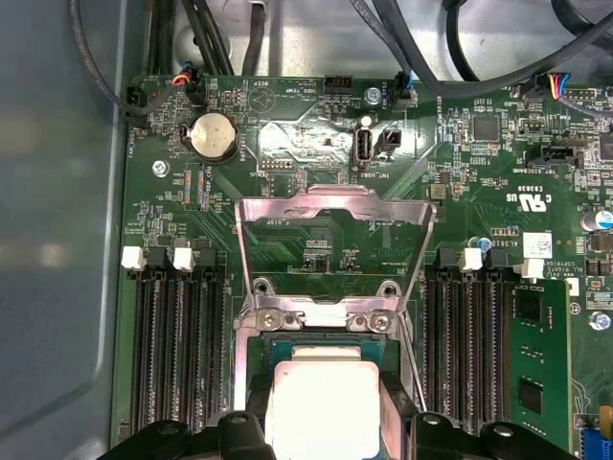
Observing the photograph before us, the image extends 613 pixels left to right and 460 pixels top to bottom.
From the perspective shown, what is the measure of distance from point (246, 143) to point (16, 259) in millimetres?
97

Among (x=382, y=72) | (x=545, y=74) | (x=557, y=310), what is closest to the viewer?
(x=557, y=310)

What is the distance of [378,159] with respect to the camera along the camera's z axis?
0.559 ft

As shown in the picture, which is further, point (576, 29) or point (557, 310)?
point (576, 29)

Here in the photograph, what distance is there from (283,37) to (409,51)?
0.080 m

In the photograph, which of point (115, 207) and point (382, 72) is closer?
point (115, 207)

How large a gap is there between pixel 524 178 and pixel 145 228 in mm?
171

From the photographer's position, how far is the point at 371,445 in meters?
0.148

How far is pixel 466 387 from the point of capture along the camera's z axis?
0.159m

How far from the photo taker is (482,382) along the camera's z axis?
0.159m

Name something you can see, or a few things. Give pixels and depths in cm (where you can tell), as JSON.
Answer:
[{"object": "green board", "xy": [192, 201], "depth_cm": 16.8}, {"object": "cpu cover", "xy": [330, 203]}]

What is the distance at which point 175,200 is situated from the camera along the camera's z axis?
0.168 metres

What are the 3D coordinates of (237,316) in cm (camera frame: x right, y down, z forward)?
(-2.9, 3.5, 16.2)

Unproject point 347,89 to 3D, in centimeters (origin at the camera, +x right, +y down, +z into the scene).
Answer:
(1.9, -6.5, 17.0)

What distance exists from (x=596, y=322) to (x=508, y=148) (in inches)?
3.35

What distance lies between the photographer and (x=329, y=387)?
14.6 cm

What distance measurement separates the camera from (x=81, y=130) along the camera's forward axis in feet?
0.461

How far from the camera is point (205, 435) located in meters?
0.105
